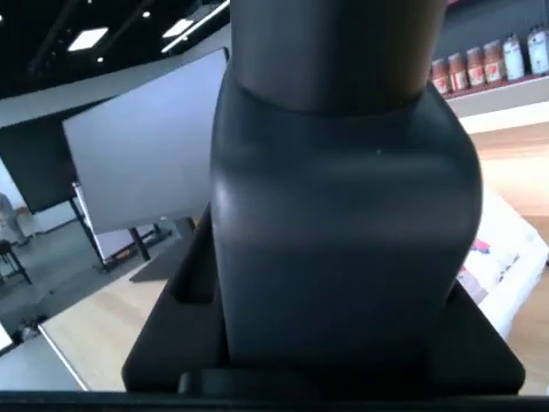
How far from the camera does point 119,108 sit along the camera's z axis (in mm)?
784

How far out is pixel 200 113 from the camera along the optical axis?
2.360ft

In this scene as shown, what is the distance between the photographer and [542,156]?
46.7cm

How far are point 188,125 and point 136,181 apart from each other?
20.4cm

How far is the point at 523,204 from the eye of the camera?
50.7cm

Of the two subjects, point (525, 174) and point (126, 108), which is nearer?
point (525, 174)

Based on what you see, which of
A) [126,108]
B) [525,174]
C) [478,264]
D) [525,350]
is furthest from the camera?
[126,108]

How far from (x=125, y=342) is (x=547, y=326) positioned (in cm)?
56.2

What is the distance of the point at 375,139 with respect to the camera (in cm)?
5.2

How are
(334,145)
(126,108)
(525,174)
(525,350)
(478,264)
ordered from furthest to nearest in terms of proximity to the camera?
(126,108)
(525,174)
(478,264)
(525,350)
(334,145)

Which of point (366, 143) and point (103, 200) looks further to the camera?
point (103, 200)

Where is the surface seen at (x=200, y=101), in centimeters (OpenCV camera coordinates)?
(-14.1, -19.9, 71.0)

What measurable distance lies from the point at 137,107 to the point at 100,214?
12.53 inches

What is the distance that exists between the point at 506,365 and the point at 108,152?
89.8 centimetres

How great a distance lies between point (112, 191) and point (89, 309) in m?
0.272

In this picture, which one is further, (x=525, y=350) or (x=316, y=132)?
(x=525, y=350)

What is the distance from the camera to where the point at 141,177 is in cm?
83.6

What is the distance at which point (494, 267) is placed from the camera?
14.54 inches

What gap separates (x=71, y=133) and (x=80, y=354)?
50.7 cm

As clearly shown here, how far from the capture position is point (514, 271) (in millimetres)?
295

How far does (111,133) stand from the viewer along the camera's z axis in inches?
32.31

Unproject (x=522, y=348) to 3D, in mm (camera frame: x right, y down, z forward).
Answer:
(216, 125, 324)

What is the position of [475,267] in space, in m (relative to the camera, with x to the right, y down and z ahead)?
(0.213, 0.065, 0.396)
